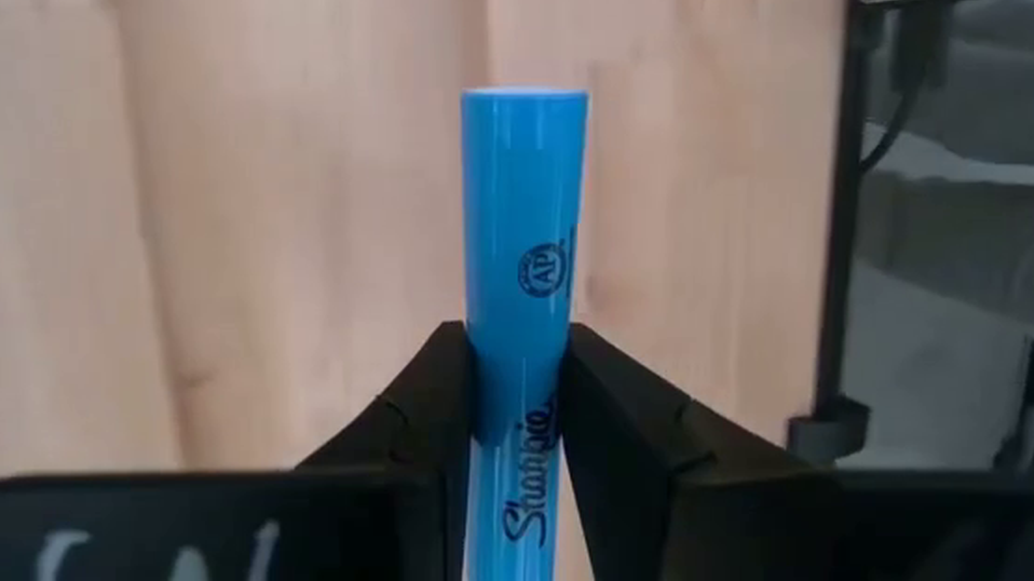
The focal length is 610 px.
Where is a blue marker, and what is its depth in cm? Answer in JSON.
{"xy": [522, 121], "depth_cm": 8.1}
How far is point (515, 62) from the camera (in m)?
0.26
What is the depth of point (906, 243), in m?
0.36
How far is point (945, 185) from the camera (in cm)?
35.9
